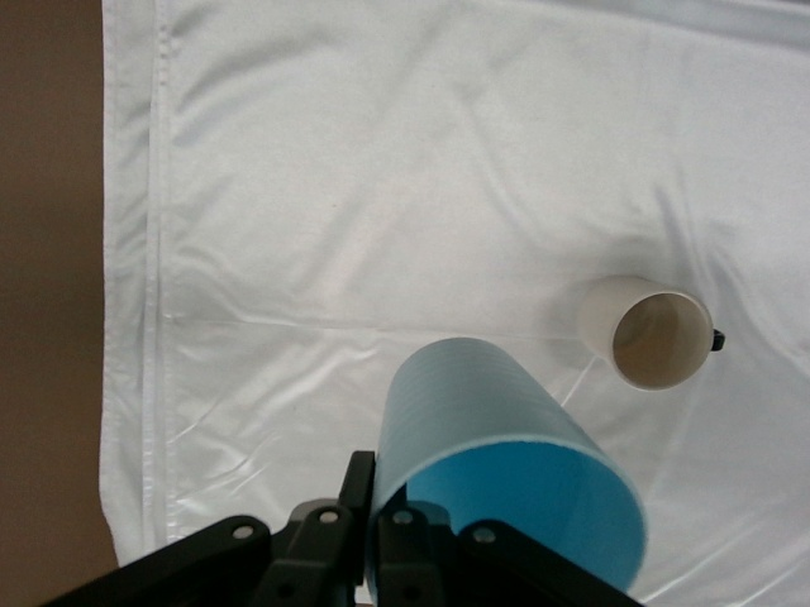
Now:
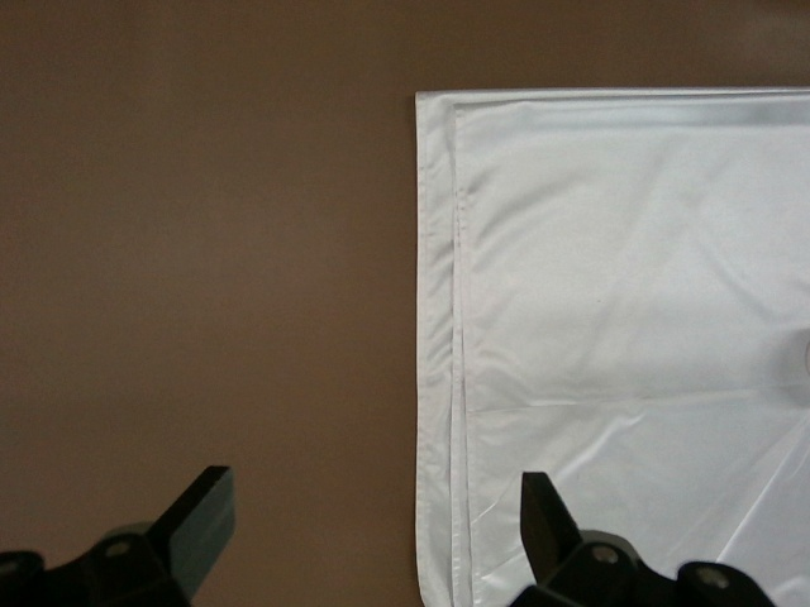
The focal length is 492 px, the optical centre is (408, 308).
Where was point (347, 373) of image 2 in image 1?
[13, 251]
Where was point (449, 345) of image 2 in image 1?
[144, 235]
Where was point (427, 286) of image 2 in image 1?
[116, 155]
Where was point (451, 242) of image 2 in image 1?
[148, 100]
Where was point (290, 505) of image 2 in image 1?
out of view
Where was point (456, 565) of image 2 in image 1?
[147, 485]
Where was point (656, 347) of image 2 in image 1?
[400, 272]
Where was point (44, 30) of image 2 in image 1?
out of view
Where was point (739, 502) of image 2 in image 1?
hidden
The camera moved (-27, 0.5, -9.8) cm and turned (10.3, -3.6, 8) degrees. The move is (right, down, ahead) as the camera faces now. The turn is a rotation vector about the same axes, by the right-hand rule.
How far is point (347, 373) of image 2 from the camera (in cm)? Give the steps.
Match in image 1: (13, 251)
Lens distortion: small
Corrected for the turn = (13, 251) rotated by (-10.3, 3.6, -8) degrees = (62, 391)
Shift in x = 62 − 347 = -285 px
Pixels from centre = 62 − 408 = -346 px
Depth = (focal length × move right − pixels from centre × move ahead) / shift = (492 × (-27) − (-346) × (-9.8)) / (-285) = (-13284 − 3390.8) / (-285) = -16674.8 / (-285) = 58.5 cm
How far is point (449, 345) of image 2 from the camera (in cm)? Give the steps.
Match in image 1: (144, 235)
Lens distortion: small
Corrected for the turn = (144, 235) rotated by (-10.3, 3.6, -8) degrees = (182, 359)
Shift in x = 182 − 449 = -267 px
Pixels from centre = 182 − 408 = -226 px
Depth = (focal length × move right − pixels from centre × move ahead) / shift = (492 × (-27) − (-226) × (-9.8)) / (-267) = (-13284 − 2214.8) / (-267) = -15498.8 / (-267) = 58.0 cm
